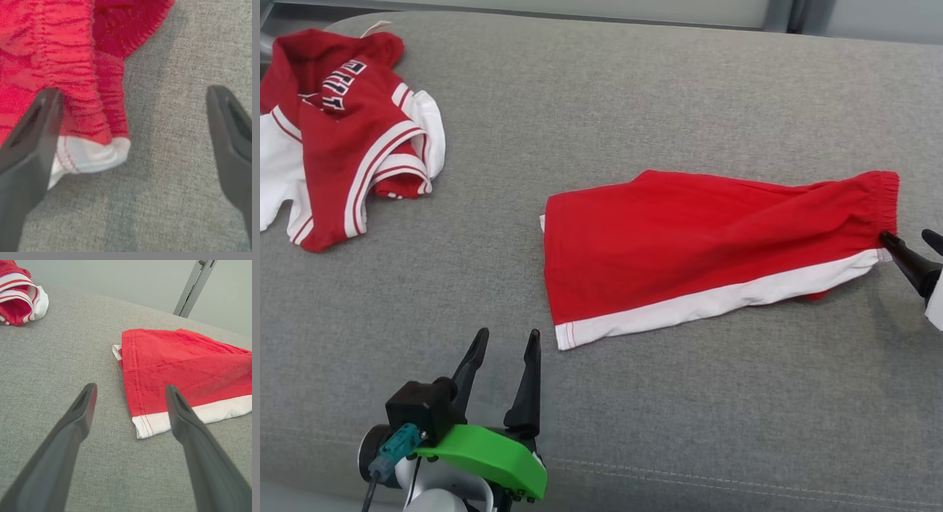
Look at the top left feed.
1. Work out how far the waistband near x=68, y=10 is from point x=136, y=145. Use millimetres.
74 mm
2. Which is the closer of the two, point x=127, y=43 or the waistband near x=68, y=10?
the waistband near x=68, y=10
3. In this picture, how far from the camera is point x=136, y=145? Use millimetres.
159 mm
4. Find out if point x=3, y=221 is farther than 35 mm from the camera
Reply YES or NO.
YES
5. What's the z-distance of point x=181, y=32 from the camera? Use millimetres.
164 mm
6. how far away is point x=94, y=226 from the camera in this shot
Use millimetres.
158 mm
7. How much distance separates the camera from point x=139, y=122? Use millimetres.
160 mm
8. From this vantage point, how far off is point x=115, y=195? Use millimetres.
158 mm
